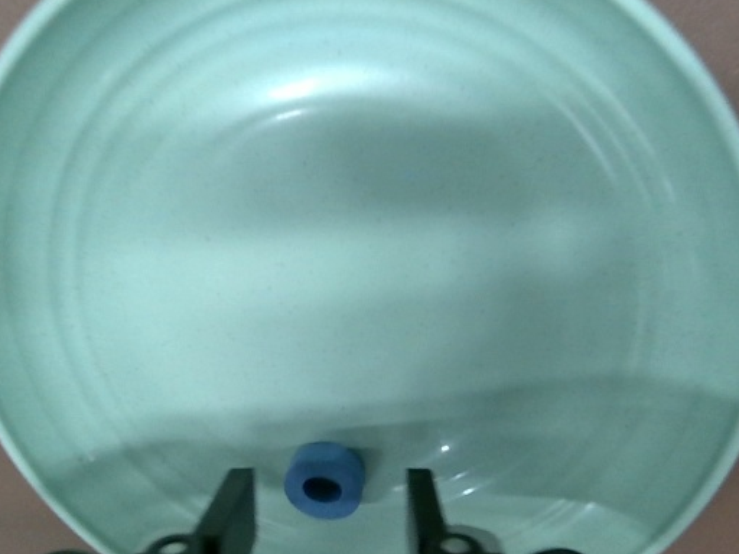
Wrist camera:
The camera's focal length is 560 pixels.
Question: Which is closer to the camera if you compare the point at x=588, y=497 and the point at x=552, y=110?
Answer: The point at x=552, y=110

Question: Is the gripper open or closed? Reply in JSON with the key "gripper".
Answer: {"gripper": "open"}

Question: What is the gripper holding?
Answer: Nothing

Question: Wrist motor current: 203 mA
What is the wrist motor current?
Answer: 203 mA

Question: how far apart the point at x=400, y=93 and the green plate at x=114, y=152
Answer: 7.2 cm

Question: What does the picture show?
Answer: A small blue cylinder with a hole in it sits on a round, pale green dish, with two dark gripper fingers at the bottom edge.

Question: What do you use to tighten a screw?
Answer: A screwdriver

